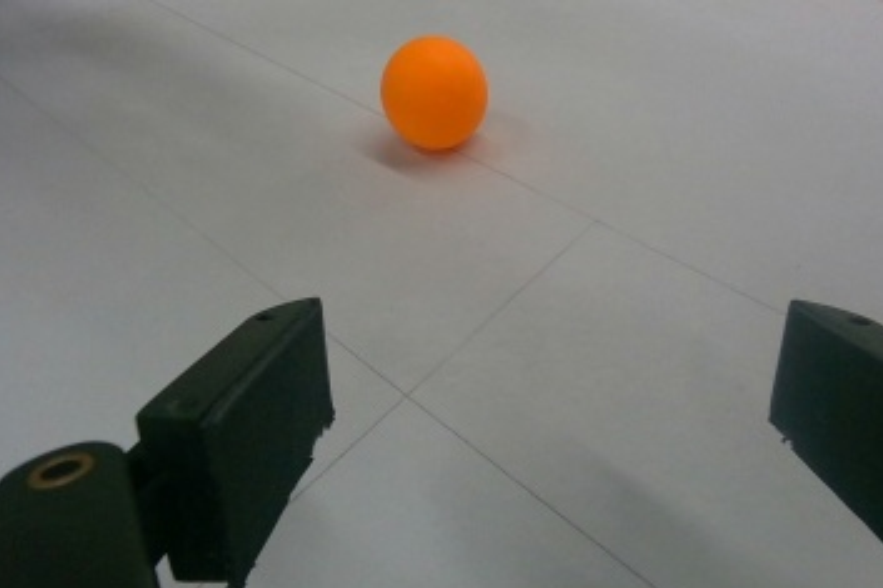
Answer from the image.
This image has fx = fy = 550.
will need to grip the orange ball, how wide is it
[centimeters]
Roughly 3.8 centimeters
